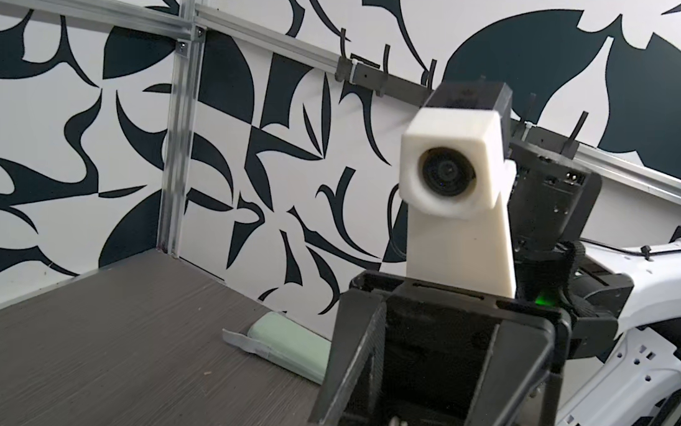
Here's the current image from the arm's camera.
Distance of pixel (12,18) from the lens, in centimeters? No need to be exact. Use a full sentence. From the viewpoint of this photo, pixel (12,18) is 61 cm away.
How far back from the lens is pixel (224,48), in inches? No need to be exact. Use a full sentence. From the lens, pixel (224,48) is about 33 in away.
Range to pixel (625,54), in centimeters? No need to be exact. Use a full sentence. The z-distance from the camera to pixel (625,54) is 58 cm.
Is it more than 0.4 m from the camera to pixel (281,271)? yes
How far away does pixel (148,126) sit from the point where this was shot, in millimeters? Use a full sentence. Along the camera's viewing axis, pixel (148,126) is 858 mm out.
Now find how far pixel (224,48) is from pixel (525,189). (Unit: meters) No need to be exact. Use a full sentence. The distance of pixel (525,189) from pixel (224,48) is about 0.75 m.
